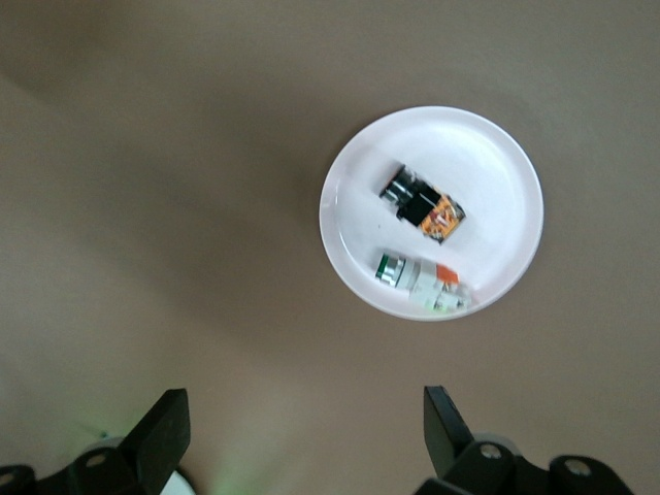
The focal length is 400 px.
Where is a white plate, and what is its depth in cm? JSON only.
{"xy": [457, 150], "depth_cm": 32.7}
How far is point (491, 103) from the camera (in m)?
0.317
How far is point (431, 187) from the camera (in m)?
0.324
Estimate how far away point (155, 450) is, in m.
0.121
